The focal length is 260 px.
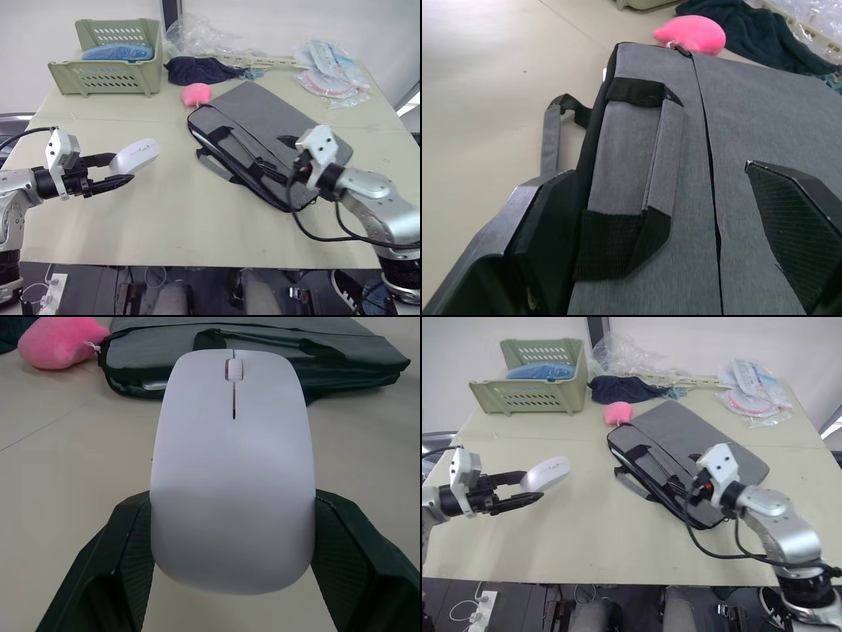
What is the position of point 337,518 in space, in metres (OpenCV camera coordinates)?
(0.034, 0.012, 0.067)

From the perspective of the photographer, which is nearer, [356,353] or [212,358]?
[212,358]

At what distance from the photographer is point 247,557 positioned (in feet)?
0.25

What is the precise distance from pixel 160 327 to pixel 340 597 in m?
0.40

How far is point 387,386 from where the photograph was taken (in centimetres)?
33.7

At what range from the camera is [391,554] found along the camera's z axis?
57 millimetres

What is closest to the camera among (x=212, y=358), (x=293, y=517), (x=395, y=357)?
(x=293, y=517)

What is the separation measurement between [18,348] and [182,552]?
0.43 m

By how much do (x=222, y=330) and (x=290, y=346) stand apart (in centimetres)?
9.2

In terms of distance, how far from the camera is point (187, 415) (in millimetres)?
89

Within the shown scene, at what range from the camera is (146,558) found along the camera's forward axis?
0.244 feet

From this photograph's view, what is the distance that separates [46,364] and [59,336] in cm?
4.3

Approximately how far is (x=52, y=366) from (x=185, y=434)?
0.37 metres

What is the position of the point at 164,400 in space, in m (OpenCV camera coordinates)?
(-0.016, -0.027, 0.094)

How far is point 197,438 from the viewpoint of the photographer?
0.08 meters

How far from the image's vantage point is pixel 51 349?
34.7cm

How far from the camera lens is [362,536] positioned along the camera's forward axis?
6.1 cm

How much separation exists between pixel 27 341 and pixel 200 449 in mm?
403

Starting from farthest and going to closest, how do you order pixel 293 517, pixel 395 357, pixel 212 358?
1. pixel 395 357
2. pixel 212 358
3. pixel 293 517

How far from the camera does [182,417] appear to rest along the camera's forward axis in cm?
8.9

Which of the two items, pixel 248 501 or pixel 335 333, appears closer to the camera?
pixel 248 501

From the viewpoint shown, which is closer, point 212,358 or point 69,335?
point 212,358

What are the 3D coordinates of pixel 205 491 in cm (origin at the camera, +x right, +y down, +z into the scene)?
(-0.1, 0.6, 7.8)
